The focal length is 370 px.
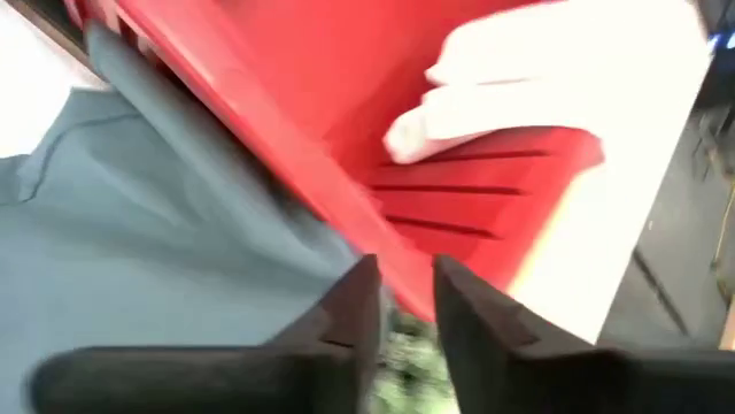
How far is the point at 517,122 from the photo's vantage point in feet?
0.784

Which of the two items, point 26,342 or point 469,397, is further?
point 26,342

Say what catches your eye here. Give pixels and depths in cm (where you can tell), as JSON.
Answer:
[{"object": "white cloth", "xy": [551, 79], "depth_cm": 24.4}, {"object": "garment", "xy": [149, 230]}]

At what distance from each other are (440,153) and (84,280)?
27.3 centimetres

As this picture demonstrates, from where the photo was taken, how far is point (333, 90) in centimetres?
36.0

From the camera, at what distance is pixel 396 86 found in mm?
391

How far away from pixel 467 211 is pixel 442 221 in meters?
0.017

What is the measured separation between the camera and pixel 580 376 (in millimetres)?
41

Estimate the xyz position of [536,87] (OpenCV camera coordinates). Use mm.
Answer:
(110, -79, 243)

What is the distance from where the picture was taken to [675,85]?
683 millimetres

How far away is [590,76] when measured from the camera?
0.242 metres

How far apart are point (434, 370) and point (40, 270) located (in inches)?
11.09

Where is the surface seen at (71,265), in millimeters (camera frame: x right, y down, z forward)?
(-204, 39, 252)

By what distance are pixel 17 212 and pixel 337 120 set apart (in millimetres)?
251

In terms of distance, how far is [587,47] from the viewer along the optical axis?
0.253m

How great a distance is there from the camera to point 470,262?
196 mm

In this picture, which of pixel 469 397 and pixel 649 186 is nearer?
pixel 469 397

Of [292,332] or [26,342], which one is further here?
[26,342]
